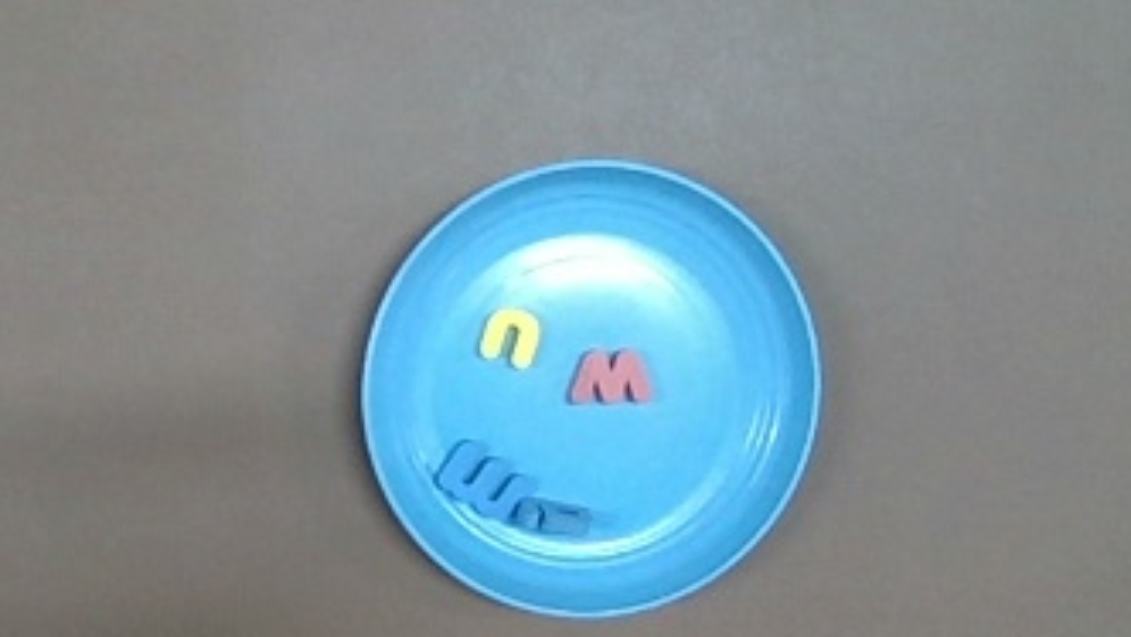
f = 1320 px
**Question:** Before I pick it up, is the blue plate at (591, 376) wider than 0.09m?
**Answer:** Yep

